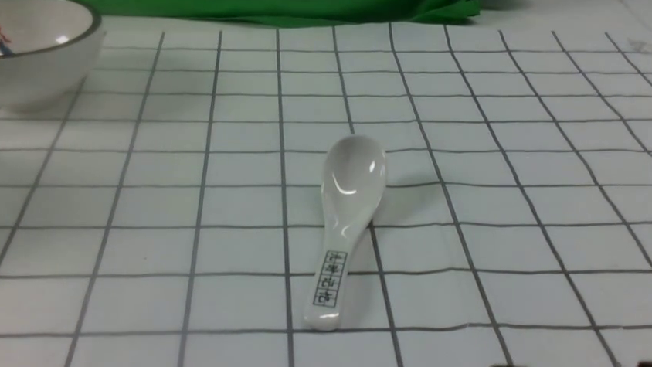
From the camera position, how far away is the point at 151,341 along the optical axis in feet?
1.01

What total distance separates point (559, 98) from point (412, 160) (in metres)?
0.15

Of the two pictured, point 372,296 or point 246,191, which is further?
point 246,191

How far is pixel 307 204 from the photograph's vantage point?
399mm

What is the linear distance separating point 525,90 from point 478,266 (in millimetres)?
219

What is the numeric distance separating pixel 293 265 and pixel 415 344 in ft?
0.26

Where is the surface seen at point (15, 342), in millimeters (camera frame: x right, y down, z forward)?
(-136, 70, 304)

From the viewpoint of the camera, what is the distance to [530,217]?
15.56 inches

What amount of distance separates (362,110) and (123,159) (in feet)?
0.55

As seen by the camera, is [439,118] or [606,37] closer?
[439,118]

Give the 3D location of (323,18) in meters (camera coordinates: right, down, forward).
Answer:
(-0.002, -0.146, 0.633)

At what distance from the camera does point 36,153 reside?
0.44 meters

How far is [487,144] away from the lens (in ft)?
1.52

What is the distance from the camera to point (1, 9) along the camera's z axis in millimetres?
510

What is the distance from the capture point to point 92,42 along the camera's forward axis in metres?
0.46

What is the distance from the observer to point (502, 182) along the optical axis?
42.4 cm

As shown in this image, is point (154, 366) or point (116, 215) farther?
point (116, 215)

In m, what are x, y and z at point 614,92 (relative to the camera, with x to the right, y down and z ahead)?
(0.216, -0.068, 0.533)

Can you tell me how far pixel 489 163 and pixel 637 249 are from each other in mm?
106

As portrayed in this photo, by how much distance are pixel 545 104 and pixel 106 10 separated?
380 millimetres

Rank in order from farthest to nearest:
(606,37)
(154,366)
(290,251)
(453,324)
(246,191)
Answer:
(606,37), (246,191), (290,251), (453,324), (154,366)

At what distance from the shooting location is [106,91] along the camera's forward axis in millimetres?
508

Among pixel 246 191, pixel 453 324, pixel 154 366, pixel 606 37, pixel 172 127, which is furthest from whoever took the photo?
pixel 606 37
